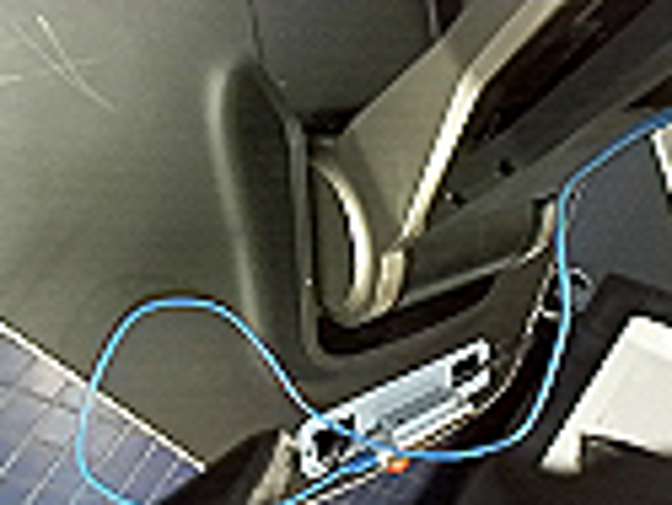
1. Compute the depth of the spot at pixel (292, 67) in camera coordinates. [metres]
About 0.362 metres.
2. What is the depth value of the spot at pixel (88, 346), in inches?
Looks like 11.3 inches.
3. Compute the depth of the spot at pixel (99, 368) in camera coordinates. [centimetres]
Maybe 27.6 centimetres.
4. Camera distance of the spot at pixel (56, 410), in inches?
23.5 inches from the camera.
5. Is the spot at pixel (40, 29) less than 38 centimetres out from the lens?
yes
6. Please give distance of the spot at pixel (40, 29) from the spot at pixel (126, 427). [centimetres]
Best guess: 55.2 centimetres.
